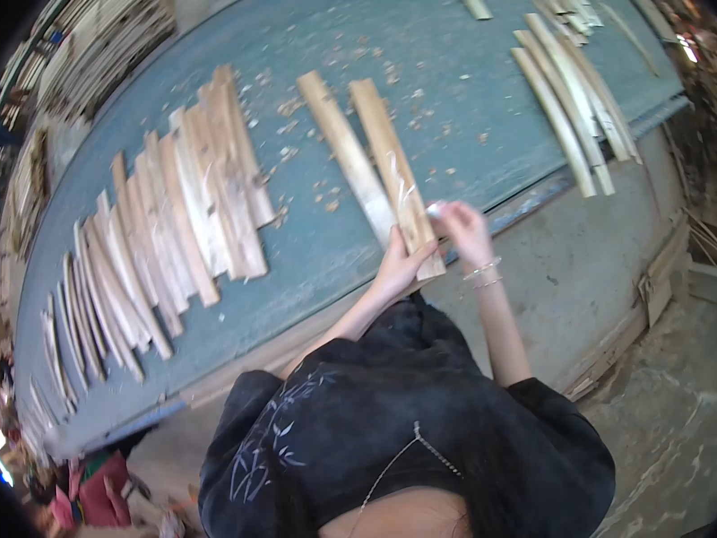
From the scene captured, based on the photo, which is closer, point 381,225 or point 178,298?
point 381,225

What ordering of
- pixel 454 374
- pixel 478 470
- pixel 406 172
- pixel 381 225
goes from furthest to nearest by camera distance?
pixel 381 225, pixel 406 172, pixel 454 374, pixel 478 470

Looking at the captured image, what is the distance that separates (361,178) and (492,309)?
0.307 metres

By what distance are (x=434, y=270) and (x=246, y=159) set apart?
415 mm

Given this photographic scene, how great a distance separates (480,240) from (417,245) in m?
0.090

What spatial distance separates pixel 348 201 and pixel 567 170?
0.541m

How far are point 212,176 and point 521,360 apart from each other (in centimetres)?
64.5

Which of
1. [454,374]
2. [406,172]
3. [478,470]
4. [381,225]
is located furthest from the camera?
[381,225]

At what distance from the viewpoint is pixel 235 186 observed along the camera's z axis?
0.488 meters

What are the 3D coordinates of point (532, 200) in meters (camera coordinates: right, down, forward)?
(0.394, -0.158, 0.522)

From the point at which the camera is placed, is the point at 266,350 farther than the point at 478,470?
Yes

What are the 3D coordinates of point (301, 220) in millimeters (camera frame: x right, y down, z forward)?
(-110, -93, 519)

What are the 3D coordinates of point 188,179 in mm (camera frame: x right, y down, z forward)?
(-375, -194, 496)

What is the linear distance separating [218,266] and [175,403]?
452 mm

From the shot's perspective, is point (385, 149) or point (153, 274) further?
point (153, 274)

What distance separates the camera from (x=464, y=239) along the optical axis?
34.3 centimetres

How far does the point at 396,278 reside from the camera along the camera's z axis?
346 millimetres

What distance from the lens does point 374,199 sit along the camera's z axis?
472mm

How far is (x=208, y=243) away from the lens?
0.513 meters

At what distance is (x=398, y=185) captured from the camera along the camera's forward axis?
0.406 meters

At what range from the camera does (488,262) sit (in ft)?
1.053

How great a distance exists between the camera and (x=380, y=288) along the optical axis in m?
0.346

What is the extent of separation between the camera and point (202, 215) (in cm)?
50.6
